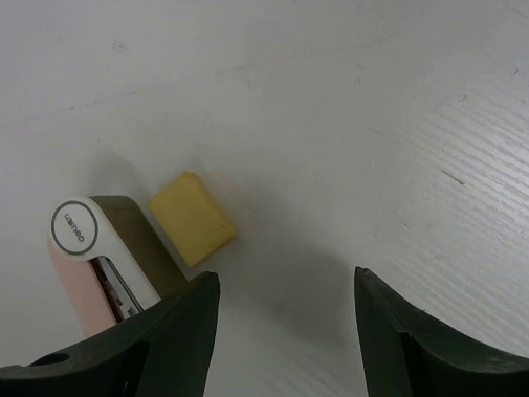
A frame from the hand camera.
The true width of the small yellow eraser is 0.024 meters.
In this image, the depth of the small yellow eraser is roughly 0.165 meters.
